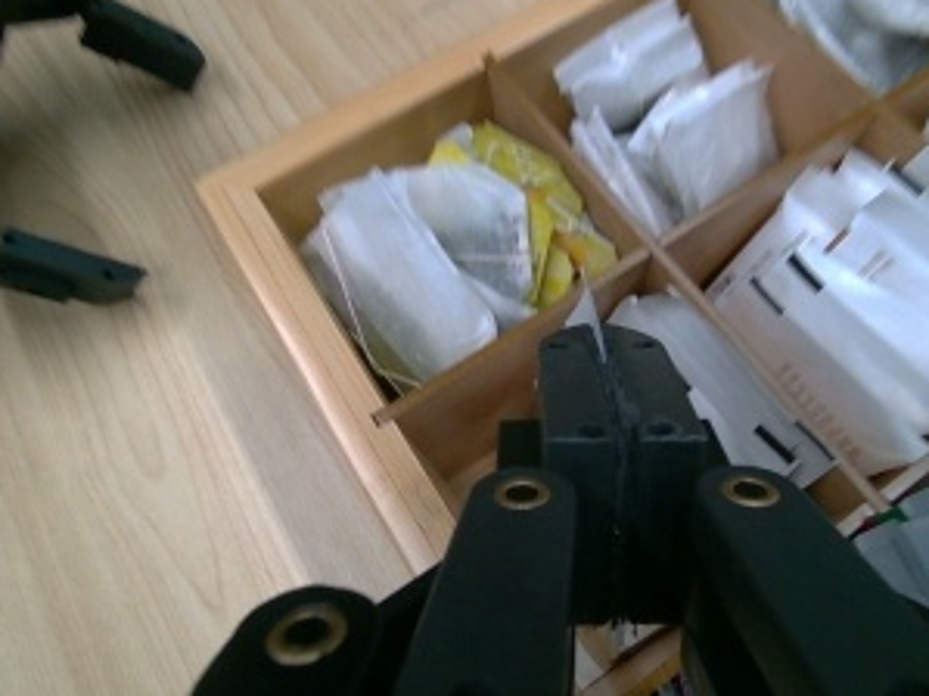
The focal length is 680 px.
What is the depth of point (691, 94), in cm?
18.1
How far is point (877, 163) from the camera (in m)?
0.17
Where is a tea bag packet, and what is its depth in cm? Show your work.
Location: (644, 57)
Opposite edges: (575, 107), (692, 29)
Apparent size = √((692 - 575)² + (107 - 29)²) = 141 px
Actual size ≈ 3.9 cm
Distance from the camera = focal length × actual size / apparent size = 680 × 3.9 / 141 = 18.8 cm
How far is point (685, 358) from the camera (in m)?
0.15
